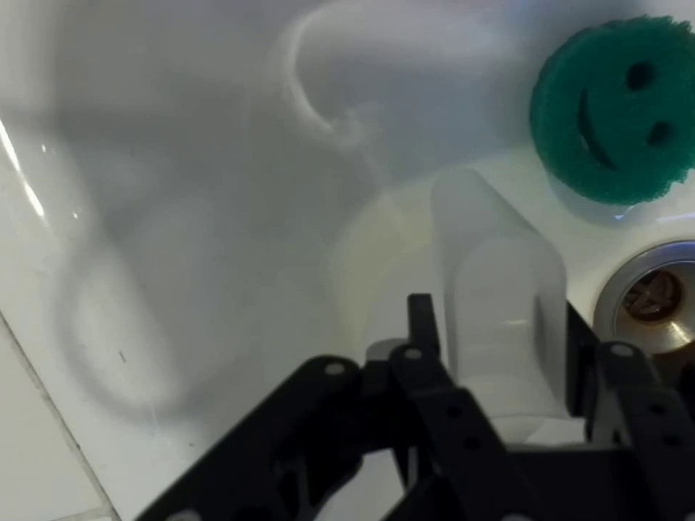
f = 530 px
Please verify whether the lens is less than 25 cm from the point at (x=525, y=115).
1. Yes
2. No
2
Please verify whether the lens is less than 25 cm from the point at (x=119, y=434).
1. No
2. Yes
2
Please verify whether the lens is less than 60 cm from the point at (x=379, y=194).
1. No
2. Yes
2
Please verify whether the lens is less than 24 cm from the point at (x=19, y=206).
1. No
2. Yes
2
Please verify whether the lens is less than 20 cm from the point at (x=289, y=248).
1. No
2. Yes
1
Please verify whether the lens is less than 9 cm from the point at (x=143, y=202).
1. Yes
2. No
2
